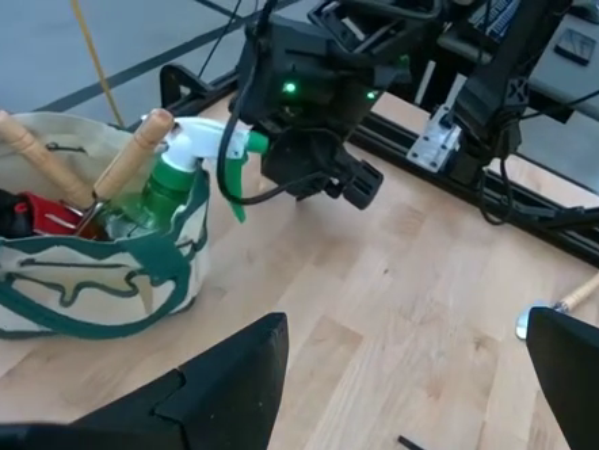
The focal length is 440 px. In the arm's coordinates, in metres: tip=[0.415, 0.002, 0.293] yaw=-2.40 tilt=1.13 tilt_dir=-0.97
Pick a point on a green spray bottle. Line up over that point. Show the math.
Green spray bottle: pixel (138, 214)
Going straight down, the gripper lands: below the image
Error right in the image ~ -0.135 m
Error up in the image ~ 0.181 m
Image right, in the arm's axes = (cos(yaw), sin(yaw)) = (cos(-2.40), sin(-2.40)) = (-0.737, -0.675)
Image up, in the arm's axes = (-sin(yaw), cos(yaw)) = (0.675, -0.737)
Move = error right * image right + error up * image up = -0.135 * (-0.737, -0.675) + 0.181 * (0.675, -0.737) = (0.222, -0.042) m
Goal = tip + move = (0.415, 0.002) + (0.222, -0.042) = (0.637, -0.040) m
Distance to move = sqrt(0.222**2 + (-0.042)**2) = 0.226 m
Already lined up (within 0.02 m)? 0.226 >= 0.02, so no
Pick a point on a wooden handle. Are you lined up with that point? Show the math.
Wooden handle: pixel (6, 128)
Going straight down, the gripper lands: below the image
Error right in the image ~ -0.234 m
Error up in the image ~ 0.212 m
Image right, in the arm's axes = (cos(yaw), sin(yaw)) = (cos(-2.40), sin(-2.40)) = (-0.737, -0.675)
Image up, in the arm's axes = (-sin(yaw), cos(yaw)) = (0.675, -0.737)
Move = error right * image right + error up * image up = -0.234 * (-0.737, -0.675) + 0.212 * (0.675, -0.737) = (0.316, 0.002) m
Goal = tip + move = (0.415, 0.002) + (0.316, 0.002) = (0.731, 0.004) m
Distance to move = sqrt(0.316**2 + 0.002**2) = 0.316 m
Lined up (within 0.02 m)? 0.316 >= 0.02, so no
